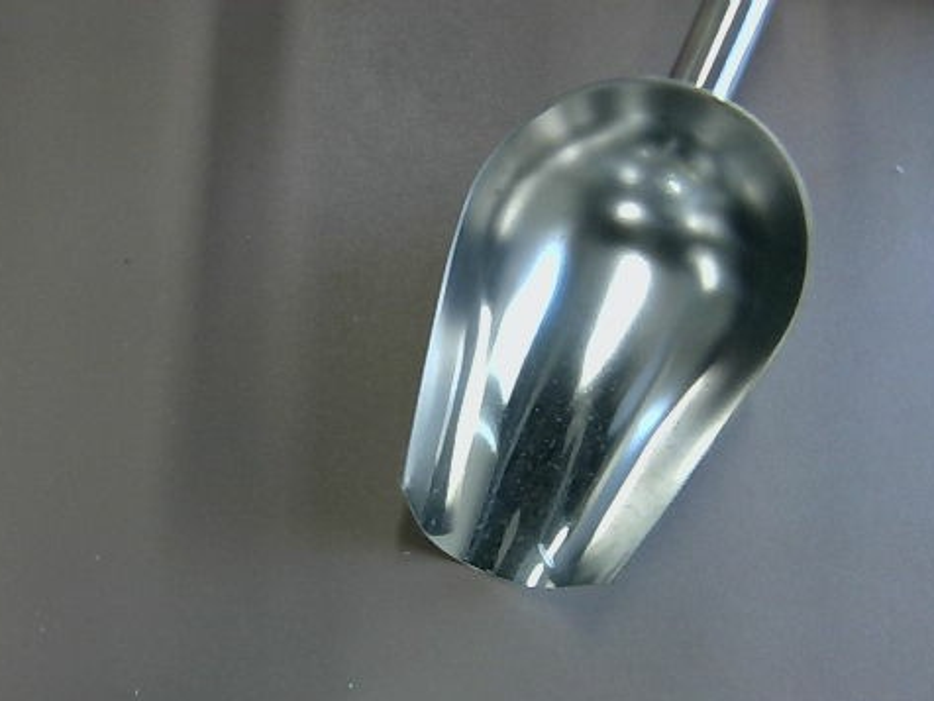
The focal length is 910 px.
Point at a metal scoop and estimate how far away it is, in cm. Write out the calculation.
Pixel: (624, 275)
Endpoints: (457, 237), (784, 333)
Size in pixels = √((784 − 457)² + (333 − 237)²) = 341 px
Physical size ≈ 9.7 cm
Distance = focal length × physical size ÷ size in pixels = 910 × 9.7 ÷ 341 = 25.9 cm
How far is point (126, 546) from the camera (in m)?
0.295
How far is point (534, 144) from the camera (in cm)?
26.1
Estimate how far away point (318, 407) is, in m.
0.298
